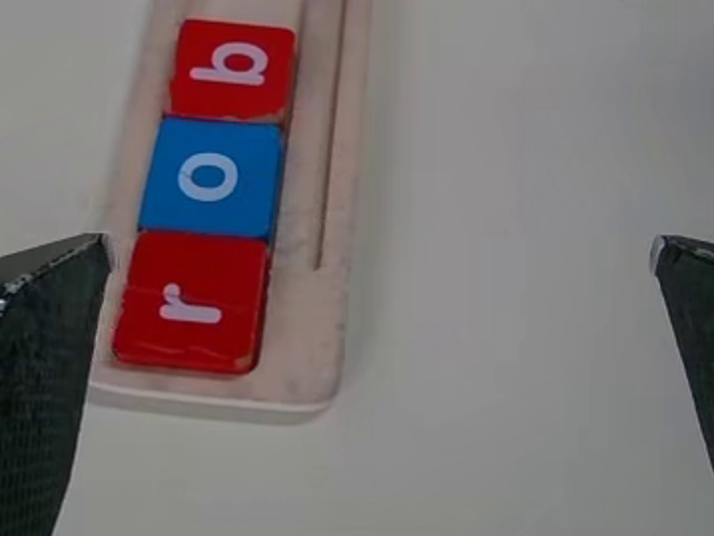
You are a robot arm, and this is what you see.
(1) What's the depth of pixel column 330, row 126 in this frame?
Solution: 20 cm
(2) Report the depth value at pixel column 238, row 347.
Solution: 17 cm
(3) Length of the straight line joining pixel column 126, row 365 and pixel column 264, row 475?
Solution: 4 cm
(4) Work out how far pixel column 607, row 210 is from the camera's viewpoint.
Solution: 20 cm
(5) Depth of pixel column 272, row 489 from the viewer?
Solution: 17 cm
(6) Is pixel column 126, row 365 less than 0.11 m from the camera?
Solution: no
